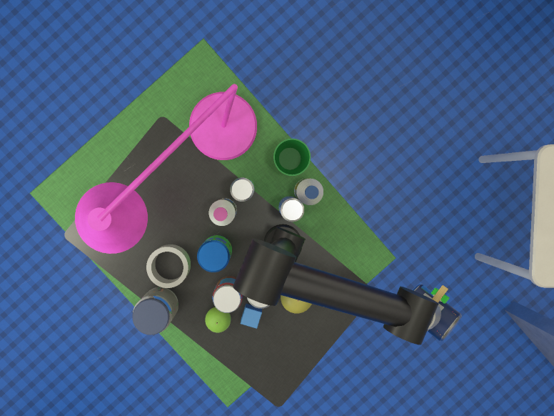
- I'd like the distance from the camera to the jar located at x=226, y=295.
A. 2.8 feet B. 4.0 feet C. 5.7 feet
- B
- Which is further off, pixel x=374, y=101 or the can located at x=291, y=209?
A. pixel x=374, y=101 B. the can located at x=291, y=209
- A
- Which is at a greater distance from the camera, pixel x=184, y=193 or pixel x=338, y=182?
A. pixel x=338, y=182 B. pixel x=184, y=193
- A
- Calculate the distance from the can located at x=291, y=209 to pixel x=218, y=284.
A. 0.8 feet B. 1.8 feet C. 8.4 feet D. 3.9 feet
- A
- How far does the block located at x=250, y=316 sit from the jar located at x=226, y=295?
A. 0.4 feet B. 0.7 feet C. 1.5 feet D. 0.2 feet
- A
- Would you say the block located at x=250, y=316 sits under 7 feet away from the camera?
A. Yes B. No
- A
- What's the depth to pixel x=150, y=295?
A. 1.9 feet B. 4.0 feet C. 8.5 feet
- B
